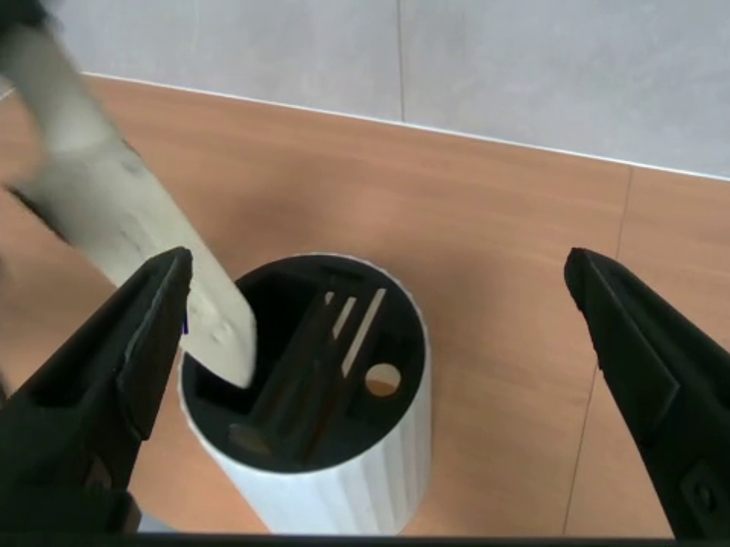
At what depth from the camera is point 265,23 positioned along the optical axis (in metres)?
0.709

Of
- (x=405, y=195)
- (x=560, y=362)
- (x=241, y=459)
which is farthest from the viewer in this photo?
(x=405, y=195)

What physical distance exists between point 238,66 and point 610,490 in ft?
2.486

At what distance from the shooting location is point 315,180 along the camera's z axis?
73.6cm

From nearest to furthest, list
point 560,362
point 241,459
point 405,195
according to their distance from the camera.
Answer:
point 241,459, point 560,362, point 405,195

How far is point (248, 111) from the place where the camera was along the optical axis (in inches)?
32.63

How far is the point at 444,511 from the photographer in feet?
1.401

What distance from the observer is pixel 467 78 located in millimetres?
651

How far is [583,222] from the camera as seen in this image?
617 millimetres

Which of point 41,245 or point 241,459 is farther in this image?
point 41,245

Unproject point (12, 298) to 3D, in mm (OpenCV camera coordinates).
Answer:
(-471, 34, 639)

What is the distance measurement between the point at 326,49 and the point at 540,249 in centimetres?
40.6

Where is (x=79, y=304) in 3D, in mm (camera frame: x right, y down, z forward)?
(-367, 40, 619)

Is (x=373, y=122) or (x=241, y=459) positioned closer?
(x=241, y=459)

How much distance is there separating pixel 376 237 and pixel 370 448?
412 mm

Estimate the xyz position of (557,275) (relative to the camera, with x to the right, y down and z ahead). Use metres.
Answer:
(0.220, 0.003, 0.579)

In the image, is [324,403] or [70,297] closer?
[324,403]

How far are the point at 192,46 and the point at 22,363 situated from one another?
547 mm

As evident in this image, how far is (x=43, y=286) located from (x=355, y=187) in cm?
44.8

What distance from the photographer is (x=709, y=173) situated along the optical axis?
0.622m

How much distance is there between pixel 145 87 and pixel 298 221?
1.607 feet

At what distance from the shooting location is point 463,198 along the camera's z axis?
0.678 meters

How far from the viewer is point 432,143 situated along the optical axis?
0.728m
